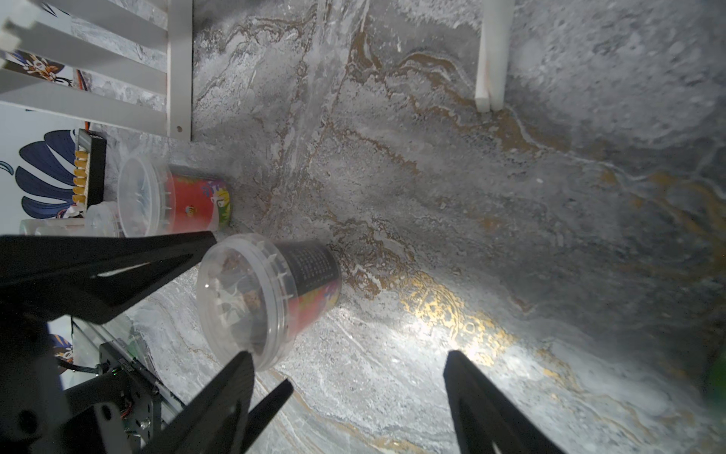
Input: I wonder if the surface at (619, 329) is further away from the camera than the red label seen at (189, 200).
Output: No
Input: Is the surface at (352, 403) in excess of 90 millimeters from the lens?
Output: Yes
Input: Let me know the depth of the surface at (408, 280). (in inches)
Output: Approx. 6.0 inches
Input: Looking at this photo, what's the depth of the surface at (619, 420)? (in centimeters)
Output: Approx. 10.8 centimeters
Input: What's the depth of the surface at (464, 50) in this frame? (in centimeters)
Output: Approx. 13.2 centimeters
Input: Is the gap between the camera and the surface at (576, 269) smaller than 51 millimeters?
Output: No
